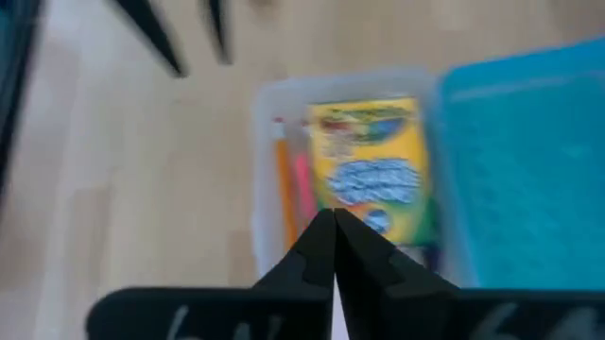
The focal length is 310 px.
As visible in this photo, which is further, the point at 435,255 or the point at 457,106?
the point at 457,106

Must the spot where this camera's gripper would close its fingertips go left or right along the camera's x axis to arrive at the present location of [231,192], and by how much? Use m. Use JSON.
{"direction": "left", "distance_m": 0.064}

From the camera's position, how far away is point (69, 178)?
0.245 meters

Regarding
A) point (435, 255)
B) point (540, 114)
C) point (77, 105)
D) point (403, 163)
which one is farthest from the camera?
point (77, 105)

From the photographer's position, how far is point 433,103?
24.7 centimetres

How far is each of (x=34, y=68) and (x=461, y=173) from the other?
37.6 centimetres

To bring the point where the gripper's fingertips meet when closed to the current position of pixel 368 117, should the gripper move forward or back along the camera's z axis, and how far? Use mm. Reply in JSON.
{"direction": "forward", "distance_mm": 92}

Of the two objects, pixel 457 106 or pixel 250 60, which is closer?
pixel 457 106

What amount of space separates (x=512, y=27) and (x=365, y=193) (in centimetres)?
21.7

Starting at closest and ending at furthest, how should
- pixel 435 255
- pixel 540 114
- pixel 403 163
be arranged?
pixel 403 163 < pixel 435 255 < pixel 540 114

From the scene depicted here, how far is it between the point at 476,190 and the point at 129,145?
27.2 cm

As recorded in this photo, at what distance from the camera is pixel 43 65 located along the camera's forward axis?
276mm

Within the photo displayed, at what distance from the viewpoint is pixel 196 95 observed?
10.21 inches

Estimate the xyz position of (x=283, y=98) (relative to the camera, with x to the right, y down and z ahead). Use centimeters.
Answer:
(-1.4, -5.9, 25.4)

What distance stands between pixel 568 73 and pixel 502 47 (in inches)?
2.05

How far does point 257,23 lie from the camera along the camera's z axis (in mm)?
277

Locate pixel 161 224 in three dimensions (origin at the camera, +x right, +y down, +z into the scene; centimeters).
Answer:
(-10.5, 4.1, 23.1)

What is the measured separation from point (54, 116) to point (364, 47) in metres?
0.274

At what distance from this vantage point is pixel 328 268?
0.064m

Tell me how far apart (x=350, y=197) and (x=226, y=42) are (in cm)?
10.8

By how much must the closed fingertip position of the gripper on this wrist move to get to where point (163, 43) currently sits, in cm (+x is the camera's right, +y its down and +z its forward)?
(-6.9, -7.2, 2.0)

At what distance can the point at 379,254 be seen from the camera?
69mm

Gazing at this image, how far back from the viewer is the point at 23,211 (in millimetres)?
240

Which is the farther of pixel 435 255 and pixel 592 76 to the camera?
pixel 592 76

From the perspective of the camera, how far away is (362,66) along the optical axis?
26.0 centimetres

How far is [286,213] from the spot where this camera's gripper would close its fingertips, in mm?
118

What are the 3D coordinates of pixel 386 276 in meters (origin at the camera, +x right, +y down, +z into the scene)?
(0.017, 0.021, 0.060)
